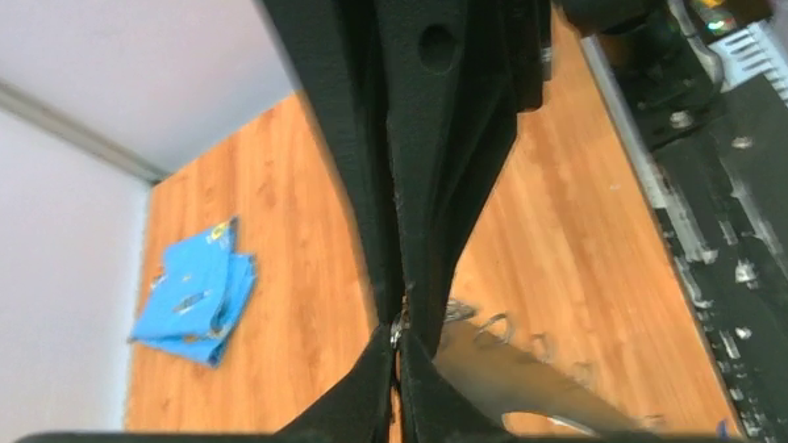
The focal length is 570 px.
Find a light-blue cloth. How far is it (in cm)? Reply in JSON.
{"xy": [201, 291], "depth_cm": 74.3}
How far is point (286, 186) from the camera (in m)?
0.75
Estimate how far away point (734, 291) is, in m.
0.40
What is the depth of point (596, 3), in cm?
41.1
